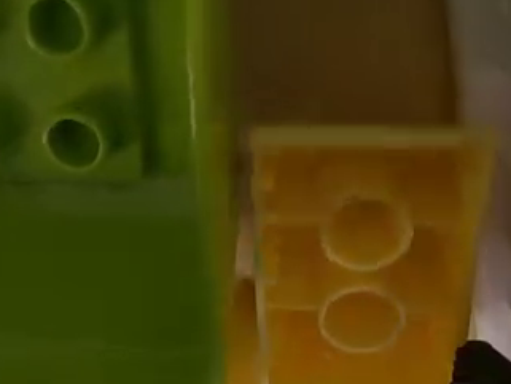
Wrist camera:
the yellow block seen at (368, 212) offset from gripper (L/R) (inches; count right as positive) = 0.5
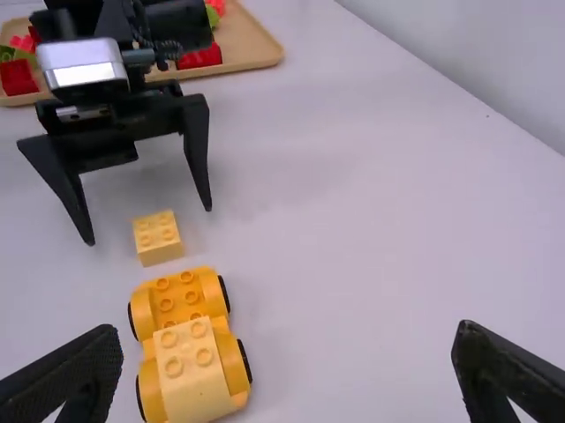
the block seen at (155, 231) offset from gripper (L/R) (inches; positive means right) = -3.9
